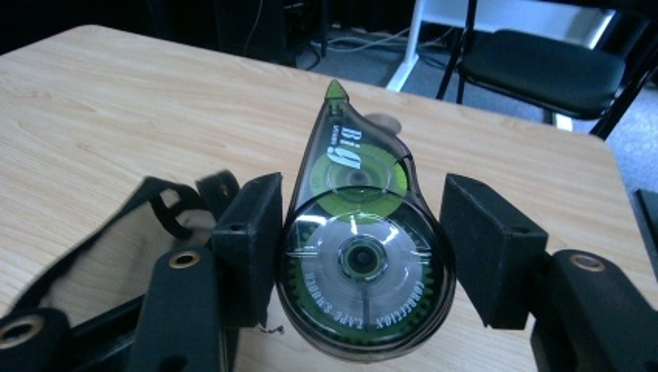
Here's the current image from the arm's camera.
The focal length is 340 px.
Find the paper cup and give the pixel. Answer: Not in the image.
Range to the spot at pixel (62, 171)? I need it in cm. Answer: 32.3cm.
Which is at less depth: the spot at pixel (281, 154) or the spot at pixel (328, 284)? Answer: The spot at pixel (328, 284).
